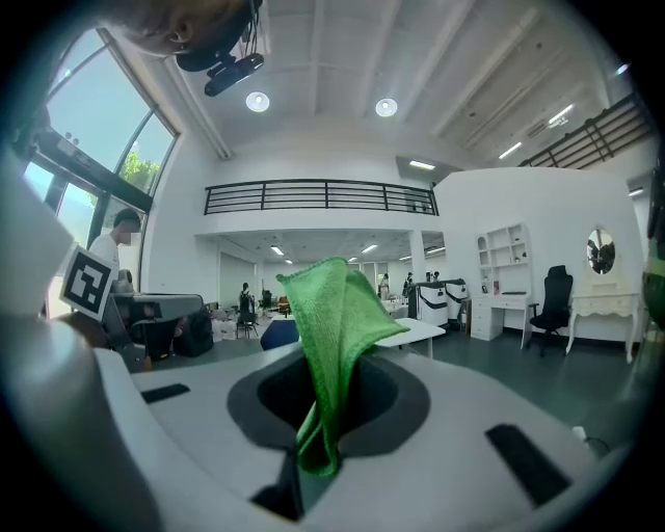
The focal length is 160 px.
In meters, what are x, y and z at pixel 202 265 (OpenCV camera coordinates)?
(-3.156, 0.041, 3.184)

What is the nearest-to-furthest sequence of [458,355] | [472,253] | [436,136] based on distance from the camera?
[458,355] < [472,253] < [436,136]

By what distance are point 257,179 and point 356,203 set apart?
2496mm

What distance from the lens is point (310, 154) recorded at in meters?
3.58

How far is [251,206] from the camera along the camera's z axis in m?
3.24

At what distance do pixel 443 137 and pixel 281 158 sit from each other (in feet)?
17.75

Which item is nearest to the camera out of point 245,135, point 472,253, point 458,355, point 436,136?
point 458,355

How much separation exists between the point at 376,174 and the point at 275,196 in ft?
8.72

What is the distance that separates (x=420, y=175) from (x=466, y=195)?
310.5 centimetres

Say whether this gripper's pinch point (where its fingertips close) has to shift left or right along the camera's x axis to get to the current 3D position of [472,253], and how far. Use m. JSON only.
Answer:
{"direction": "right", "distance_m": 2.833}

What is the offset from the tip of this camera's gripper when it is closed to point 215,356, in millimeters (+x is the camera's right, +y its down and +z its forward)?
(-1895, 1474, 1890)

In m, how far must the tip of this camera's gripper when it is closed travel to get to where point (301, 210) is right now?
3.34

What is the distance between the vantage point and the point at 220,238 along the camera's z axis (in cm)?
395.4

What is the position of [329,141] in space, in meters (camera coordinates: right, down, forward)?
(-0.051, -3.248, 3.561)

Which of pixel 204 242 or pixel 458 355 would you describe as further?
pixel 204 242

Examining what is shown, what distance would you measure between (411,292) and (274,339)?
2.61 metres

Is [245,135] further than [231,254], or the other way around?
[231,254]

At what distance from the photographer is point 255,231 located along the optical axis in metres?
3.06

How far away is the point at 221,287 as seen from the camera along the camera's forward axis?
4081 mm

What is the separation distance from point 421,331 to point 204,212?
15.404 feet

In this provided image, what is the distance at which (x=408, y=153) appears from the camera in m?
3.80

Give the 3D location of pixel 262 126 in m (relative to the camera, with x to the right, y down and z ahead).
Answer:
(-1.898, -3.766, 3.260)

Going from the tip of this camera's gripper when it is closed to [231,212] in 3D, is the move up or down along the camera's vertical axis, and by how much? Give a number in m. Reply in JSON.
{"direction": "up", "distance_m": 1.176}

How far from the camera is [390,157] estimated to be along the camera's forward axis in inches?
151.53

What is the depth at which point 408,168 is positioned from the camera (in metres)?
4.89

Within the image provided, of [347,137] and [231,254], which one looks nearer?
[347,137]

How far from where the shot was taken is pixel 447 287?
9.014 feet
